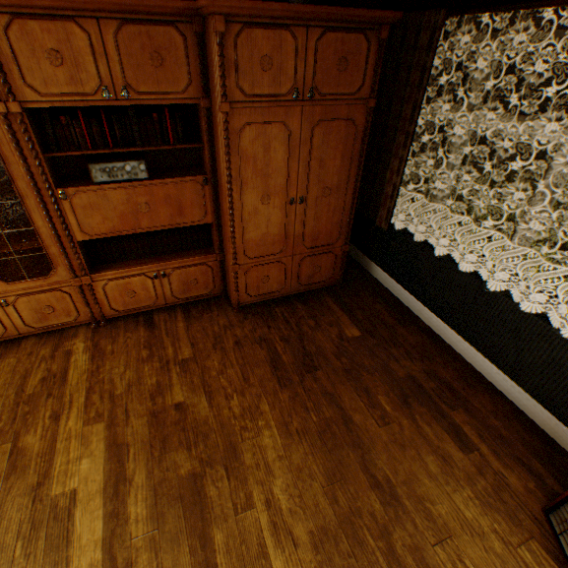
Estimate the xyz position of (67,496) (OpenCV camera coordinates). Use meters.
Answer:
(-1.42, 1.39, 1.97)

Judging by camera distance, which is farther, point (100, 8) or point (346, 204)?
point (346, 204)

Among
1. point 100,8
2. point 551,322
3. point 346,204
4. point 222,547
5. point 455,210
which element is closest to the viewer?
point 222,547

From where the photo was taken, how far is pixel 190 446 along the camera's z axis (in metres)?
2.28

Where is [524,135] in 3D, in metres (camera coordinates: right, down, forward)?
(1.75, -1.08, 2.39)

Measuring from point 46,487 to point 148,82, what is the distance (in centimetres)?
292

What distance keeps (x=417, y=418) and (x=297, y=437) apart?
100cm

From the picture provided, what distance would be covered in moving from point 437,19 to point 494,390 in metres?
3.13

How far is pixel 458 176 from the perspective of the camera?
968 cm

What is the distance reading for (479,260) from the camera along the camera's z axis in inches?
117

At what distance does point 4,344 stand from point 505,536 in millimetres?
4354

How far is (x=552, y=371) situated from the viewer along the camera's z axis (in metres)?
2.40

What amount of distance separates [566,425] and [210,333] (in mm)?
3044

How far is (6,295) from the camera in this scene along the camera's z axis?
9.00 ft

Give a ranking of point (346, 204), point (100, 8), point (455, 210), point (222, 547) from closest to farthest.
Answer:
1. point (222, 547)
2. point (100, 8)
3. point (346, 204)
4. point (455, 210)

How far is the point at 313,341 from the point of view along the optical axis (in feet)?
10.5

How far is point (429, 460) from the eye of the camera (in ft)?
7.51

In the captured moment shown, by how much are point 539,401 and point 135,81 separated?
3.92 metres

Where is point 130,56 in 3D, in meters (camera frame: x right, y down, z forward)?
(-1.08, -1.58, 2.22)

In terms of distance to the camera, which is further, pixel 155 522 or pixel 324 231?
pixel 324 231

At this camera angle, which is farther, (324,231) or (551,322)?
(324,231)

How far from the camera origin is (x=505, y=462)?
7.57 feet

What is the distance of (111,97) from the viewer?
2.30 m
